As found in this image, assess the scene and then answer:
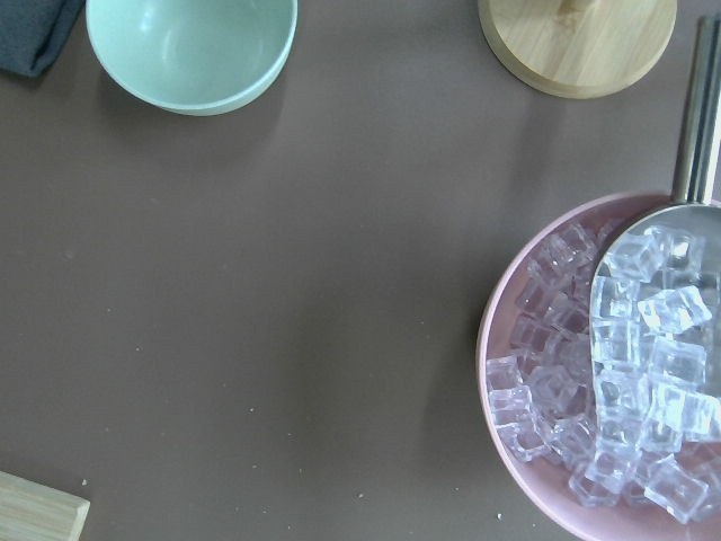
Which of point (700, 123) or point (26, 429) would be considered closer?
point (700, 123)

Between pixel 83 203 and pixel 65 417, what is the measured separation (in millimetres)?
152

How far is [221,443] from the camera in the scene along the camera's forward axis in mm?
364

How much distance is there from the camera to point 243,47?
38.0cm

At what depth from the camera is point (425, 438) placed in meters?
0.368

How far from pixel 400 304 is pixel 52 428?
10.18 inches

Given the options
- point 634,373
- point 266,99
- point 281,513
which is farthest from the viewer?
point 266,99

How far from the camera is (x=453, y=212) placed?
1.258 ft

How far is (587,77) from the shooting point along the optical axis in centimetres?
38.5

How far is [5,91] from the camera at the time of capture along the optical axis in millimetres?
383

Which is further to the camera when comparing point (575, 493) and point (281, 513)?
point (281, 513)

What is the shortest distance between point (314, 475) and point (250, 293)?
135 millimetres

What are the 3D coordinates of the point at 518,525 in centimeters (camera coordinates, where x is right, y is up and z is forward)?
(11.0, -18.0, 36.4)

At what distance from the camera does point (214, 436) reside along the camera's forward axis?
1.196 ft

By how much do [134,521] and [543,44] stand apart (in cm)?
44.9

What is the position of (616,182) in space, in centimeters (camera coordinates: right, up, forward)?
(19.0, 6.5, 38.9)

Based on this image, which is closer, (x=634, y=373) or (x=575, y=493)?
(x=634, y=373)

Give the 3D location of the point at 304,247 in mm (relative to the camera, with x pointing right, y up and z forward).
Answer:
(-42, 16, 378)

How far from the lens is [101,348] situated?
1.207ft

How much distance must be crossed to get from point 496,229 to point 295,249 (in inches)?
5.81

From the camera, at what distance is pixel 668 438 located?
0.297 metres

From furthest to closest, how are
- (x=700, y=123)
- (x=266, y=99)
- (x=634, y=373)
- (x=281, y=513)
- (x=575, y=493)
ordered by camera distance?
(x=266, y=99) > (x=281, y=513) > (x=575, y=493) > (x=634, y=373) > (x=700, y=123)

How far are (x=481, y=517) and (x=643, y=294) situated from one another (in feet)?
0.626
